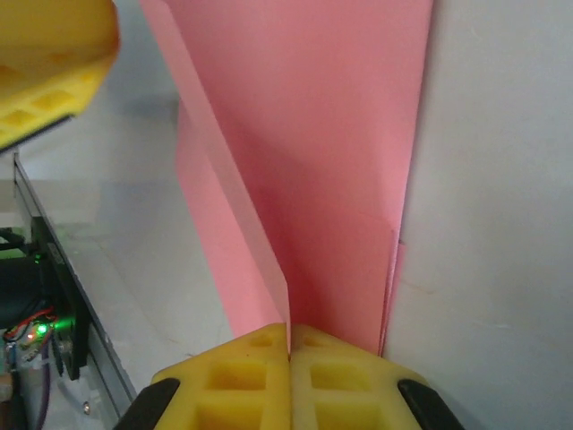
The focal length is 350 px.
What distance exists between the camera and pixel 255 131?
0.355 feet

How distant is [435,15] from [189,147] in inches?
3.89

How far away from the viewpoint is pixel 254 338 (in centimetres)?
8.1

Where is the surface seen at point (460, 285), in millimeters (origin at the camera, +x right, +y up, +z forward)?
(33, -13, 66)

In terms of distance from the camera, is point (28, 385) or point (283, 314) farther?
point (28, 385)

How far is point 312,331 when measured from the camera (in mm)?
85

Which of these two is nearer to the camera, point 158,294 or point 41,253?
point 158,294

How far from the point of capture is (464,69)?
0.063m

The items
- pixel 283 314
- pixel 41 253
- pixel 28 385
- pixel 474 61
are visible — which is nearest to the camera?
pixel 474 61

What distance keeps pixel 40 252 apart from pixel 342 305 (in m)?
0.398

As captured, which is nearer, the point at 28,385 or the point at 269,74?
the point at 269,74

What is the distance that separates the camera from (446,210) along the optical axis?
67 millimetres

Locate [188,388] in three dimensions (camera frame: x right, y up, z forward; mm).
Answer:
(-17, -30, 61)

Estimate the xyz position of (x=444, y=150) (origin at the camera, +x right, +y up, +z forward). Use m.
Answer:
(0.030, 0.012, 0.067)

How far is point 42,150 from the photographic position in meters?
0.378

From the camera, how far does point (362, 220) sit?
81 mm

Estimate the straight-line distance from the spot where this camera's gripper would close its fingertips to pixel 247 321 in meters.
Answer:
0.027

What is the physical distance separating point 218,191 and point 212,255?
0.079 ft

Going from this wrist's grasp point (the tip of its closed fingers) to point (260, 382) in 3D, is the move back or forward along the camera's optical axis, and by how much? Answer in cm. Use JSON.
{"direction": "back", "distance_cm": 2.2}

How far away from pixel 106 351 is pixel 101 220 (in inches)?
3.61

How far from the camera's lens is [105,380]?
24.7cm

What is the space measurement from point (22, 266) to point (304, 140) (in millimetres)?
334

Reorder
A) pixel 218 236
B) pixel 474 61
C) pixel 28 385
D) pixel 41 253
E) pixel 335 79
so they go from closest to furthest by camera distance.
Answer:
1. pixel 474 61
2. pixel 335 79
3. pixel 218 236
4. pixel 41 253
5. pixel 28 385

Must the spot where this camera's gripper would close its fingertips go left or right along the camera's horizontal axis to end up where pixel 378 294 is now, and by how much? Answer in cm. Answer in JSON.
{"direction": "right", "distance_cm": 2.0}

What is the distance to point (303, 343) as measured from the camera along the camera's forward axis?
0.080 m

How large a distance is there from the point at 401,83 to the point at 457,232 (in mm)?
32

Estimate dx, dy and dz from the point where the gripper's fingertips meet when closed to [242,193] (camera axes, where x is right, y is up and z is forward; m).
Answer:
(-0.015, 0.041, 0.022)
